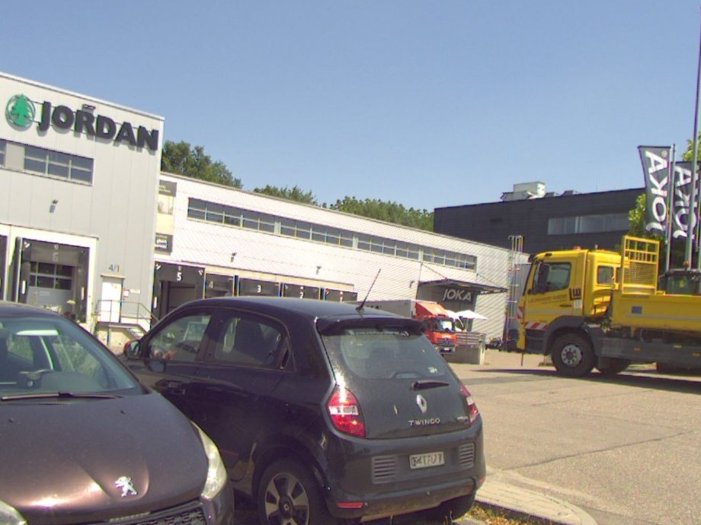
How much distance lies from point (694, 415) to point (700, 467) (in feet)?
14.0

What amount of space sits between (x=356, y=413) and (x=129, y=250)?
33.5 m

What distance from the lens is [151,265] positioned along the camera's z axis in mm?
37126

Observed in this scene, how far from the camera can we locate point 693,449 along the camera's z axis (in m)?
9.20

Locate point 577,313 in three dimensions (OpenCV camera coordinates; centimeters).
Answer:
(506, 114, 1812)

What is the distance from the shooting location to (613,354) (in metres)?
17.4

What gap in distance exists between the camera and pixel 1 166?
31.6 metres

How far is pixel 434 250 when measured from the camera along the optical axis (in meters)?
62.3

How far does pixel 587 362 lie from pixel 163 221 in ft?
101

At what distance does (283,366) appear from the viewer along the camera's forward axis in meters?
4.85

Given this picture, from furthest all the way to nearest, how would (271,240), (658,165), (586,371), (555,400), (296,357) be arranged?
(271,240)
(658,165)
(586,371)
(555,400)
(296,357)

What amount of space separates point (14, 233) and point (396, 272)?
1266 inches

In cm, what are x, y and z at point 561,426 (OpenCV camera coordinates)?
(263, 203, 1003)

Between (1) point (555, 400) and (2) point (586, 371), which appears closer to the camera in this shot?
(1) point (555, 400)

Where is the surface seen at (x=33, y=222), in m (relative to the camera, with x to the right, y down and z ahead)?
(-14.23, -1.80, 32.63)

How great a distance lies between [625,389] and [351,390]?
11.4 m

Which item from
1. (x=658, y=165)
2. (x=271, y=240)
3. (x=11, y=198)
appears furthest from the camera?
(x=271, y=240)

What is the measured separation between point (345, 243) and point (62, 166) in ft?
73.5

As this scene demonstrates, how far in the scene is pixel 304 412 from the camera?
453 centimetres

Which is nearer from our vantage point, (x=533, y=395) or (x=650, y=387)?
(x=533, y=395)

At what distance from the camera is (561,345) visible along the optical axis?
18428mm

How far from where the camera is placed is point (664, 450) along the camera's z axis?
8.94m
